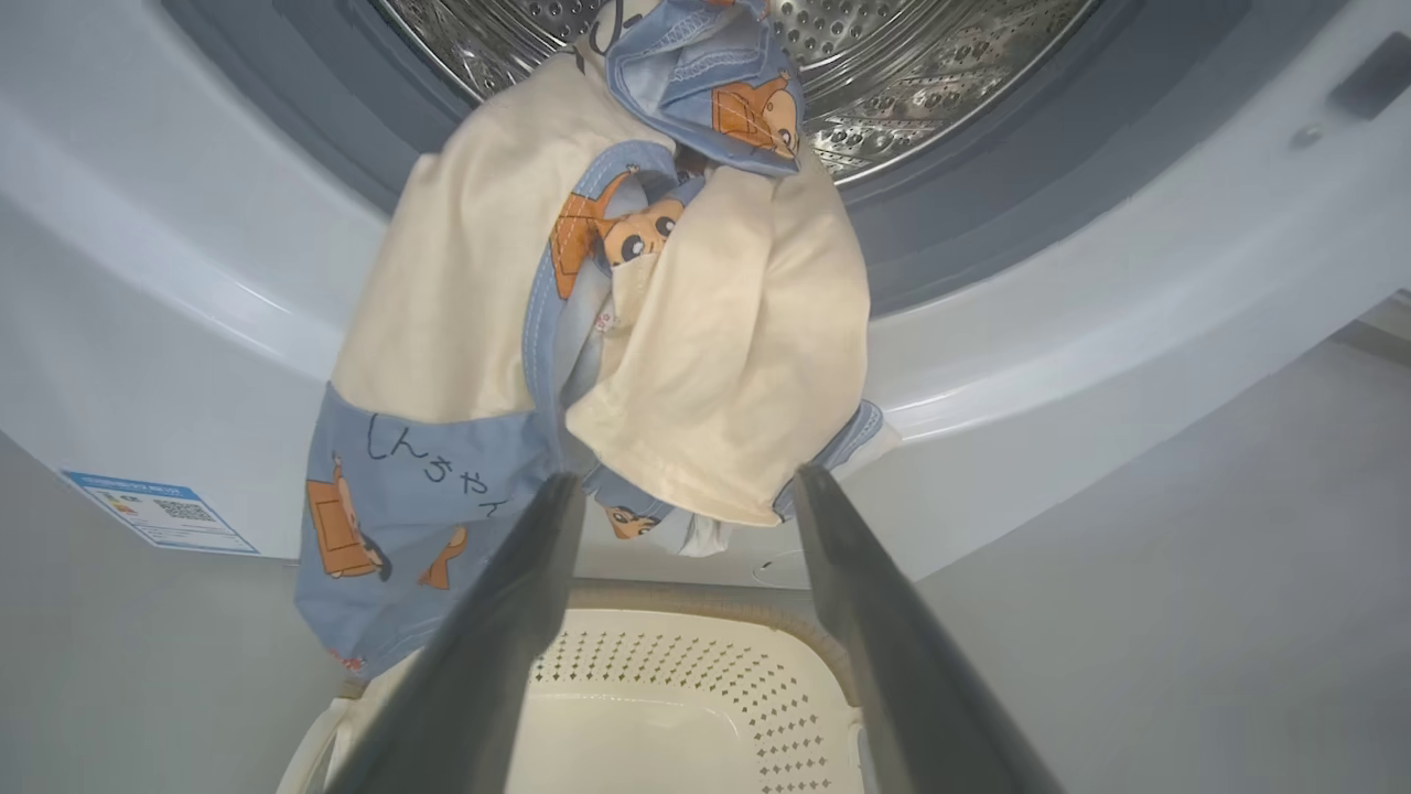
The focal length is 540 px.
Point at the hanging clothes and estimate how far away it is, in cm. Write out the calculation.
Position in the image: (684, 332)
Edge pixels: (323, 401), (845, 209)
Size in pixels = sqrt((845 - 323)**2 + (401 - 209)**2) = 556 px
Real size ~ 21.0 cm
Distance from the camera = focal length * real size / size in pixels = 540 * 21.0 / 556 = 20.4 cm
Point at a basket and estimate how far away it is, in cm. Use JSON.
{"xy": [684, 685], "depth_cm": 36.6}
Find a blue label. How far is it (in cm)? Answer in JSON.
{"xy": [160, 511], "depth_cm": 29.6}
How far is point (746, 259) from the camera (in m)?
0.191
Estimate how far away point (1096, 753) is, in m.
0.475
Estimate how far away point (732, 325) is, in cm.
19.2
